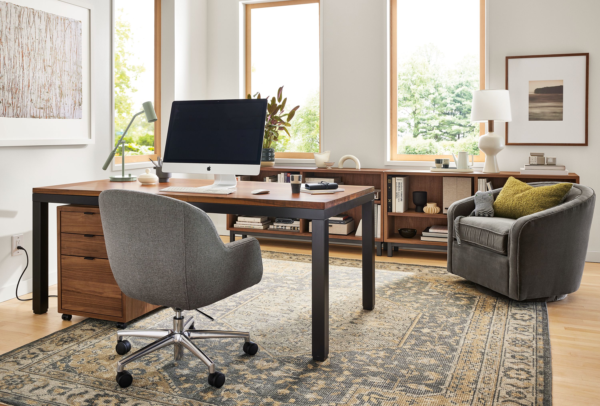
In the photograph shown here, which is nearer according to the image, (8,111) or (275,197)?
(275,197)

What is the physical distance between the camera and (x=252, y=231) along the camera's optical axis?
5086mm

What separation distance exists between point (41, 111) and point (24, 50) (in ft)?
1.32

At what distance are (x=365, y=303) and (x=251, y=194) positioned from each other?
1064mm

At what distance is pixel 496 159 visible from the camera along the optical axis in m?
4.48

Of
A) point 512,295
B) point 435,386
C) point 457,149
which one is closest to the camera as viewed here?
point 435,386

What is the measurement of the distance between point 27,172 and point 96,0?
4.82ft

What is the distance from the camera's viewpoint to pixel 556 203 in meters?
3.35

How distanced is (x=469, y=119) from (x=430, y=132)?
14.7 inches

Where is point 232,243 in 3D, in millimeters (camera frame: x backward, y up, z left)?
(-2219, -178, 292)

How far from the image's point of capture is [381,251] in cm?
468

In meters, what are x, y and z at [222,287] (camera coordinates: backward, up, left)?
(-2.14, -0.36, 0.32)

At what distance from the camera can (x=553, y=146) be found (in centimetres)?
443

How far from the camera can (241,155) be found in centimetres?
281

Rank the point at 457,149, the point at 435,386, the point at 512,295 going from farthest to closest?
the point at 457,149 > the point at 512,295 > the point at 435,386

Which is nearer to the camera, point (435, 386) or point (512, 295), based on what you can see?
point (435, 386)

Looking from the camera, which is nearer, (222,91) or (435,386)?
(435,386)

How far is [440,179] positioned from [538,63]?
1294 mm

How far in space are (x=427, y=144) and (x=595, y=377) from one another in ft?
9.96

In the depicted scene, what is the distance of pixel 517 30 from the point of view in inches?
176

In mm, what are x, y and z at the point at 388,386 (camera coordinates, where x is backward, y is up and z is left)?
(-2113, -761, -368)

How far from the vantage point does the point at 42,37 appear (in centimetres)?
347

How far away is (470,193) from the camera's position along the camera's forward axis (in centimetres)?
441
